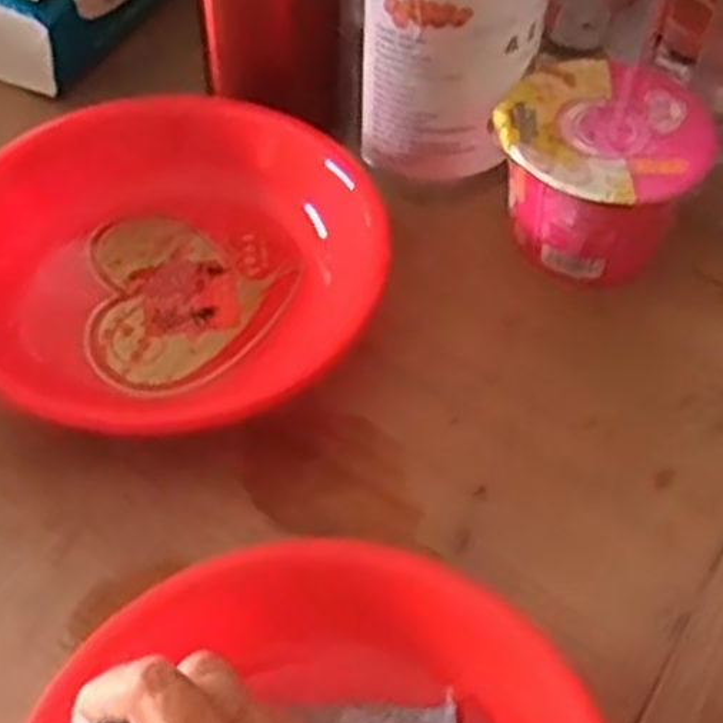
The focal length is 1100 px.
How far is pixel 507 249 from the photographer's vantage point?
0.533 metres

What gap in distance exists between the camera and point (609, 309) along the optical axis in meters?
0.515

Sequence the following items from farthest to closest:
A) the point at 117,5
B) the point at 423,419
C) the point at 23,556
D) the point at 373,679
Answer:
the point at 117,5
the point at 423,419
the point at 23,556
the point at 373,679

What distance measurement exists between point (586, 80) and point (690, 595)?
0.239 m

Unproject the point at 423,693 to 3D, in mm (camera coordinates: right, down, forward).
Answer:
(22, 117, 396)

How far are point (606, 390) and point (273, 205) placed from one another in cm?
17.8

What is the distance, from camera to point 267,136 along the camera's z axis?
20.69 inches

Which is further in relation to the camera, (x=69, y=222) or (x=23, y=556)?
(x=69, y=222)

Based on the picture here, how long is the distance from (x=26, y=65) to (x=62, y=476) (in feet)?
0.823

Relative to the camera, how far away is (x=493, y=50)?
48.9cm

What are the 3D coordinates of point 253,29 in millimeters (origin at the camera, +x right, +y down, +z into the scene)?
(-53, -162, 534)

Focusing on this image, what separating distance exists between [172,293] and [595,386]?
195 mm

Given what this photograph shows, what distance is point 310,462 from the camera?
46.5cm

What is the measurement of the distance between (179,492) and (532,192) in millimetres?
202

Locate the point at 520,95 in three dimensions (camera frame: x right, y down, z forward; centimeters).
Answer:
(7.5, -12.5, 51.0)

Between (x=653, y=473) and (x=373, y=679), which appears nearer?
(x=373, y=679)

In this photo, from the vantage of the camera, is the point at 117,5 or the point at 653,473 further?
the point at 117,5

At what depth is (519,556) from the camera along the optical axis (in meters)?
0.437

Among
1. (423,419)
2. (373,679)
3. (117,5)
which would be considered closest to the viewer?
(373,679)

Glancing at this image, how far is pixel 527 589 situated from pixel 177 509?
0.467 ft

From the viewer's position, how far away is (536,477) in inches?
18.13

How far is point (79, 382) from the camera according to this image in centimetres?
45.8

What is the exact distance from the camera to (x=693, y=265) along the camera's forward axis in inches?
20.80
